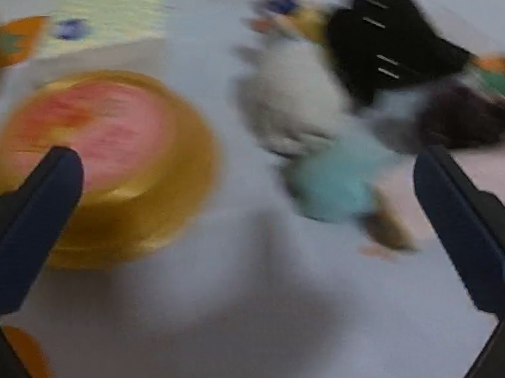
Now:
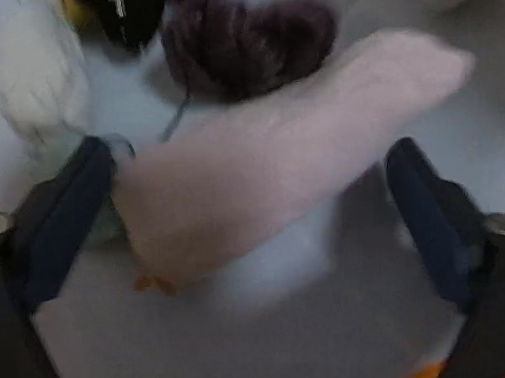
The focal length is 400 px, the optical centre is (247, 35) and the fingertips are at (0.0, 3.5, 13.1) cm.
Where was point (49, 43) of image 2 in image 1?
[327, 75]
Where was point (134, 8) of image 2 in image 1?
[393, 78]
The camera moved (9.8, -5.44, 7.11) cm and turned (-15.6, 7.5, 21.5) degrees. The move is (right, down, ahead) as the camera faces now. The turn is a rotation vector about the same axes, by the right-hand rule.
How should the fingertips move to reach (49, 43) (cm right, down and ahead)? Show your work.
In image 1: (327, 75)
Lens distortion: too large to triangulate
Depth by eye: about 16.8 cm
Right of the camera: about -9.1 cm
Down from the camera: about 0.3 cm
Offset = (right, down, depth) - fingertips = (-9.1, 0.3, 16.8) - (0.0, 3.5, 13.1) = (-9.1, -3.2, 3.7) cm
Between the fingers? no
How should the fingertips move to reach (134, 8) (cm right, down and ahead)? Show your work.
In image 1: (393, 78)
Lens distortion: small
With the camera's turn undone = (393, 78) rotated by (15.6, -7.5, -21.5) degrees = (325, -75)
Shift in x = 325 - 134 = 191 px
Pixels from centre = 325 - 247 = 78 px
Depth = (focal length * move right - pixels from centre * move ahead) / shift = (400 * 9.8 - 78 * 7.11) / 191 = (3920 - 554.58) / 191 = 3365.42 / 191 = 17.6 cm
Right of the camera = (x - centre x) * depth / focal length = (134 - 247) * 17.6 / 400 = -5.0 cm
Down from the camera = (y - centre y) * depth / focal length = (8 - 35) * 17.6 / 400 = -1.2 cm
Offset = (right, down, depth) - fingertips = (-5.0, -1.2, 17.6) - (0.0, 3.5, 13.1) = (-5.0, -4.7, 4.5) cm
Between the fingers? no
